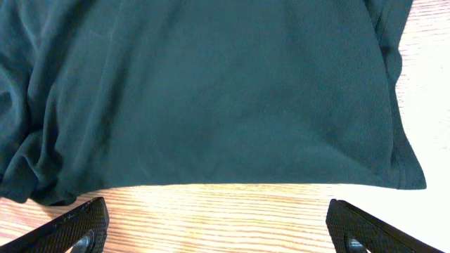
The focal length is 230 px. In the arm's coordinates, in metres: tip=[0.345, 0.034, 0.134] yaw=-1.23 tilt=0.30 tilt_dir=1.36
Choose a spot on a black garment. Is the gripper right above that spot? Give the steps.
Black garment: pixel (163, 92)
Where the gripper would land: (259, 123)
Error right in the picture ~ -0.107 m
Error up in the picture ~ 0.026 m
Picture right, in the arm's axes = (cos(yaw), sin(yaw)) = (cos(-1.23), sin(-1.23)) = (0.334, -0.942)
Picture up, in the arm's axes = (-sin(yaw), cos(yaw)) = (0.942, 0.334)
Move = error right * picture right + error up * picture up = -0.107 * (0.334, -0.942) + 0.026 * (0.942, 0.334) = (-0.011, 0.109) m
New position = tip + move = (0.345, 0.034) + (-0.011, 0.109) = (0.334, 0.143) m
Distance to move = sqrt((-0.011)**2 + 0.109**2) = 0.110 m
Lined up (within 0.02 m)? 0.110 >= 0.02, so no
